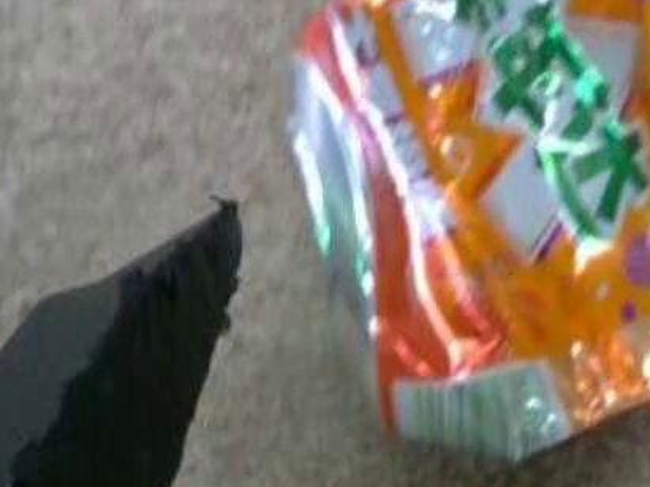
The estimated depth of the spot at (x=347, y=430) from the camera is 18.5 cm.
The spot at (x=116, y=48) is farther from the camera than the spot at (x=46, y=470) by 14.5 cm.
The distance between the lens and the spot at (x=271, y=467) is 18.5 cm.
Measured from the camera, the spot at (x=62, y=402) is 8.6 cm away.
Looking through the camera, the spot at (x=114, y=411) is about 9.4 cm away.
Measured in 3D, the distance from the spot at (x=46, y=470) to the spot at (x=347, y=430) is 11.0 cm.
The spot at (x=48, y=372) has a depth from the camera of 9.0 cm.
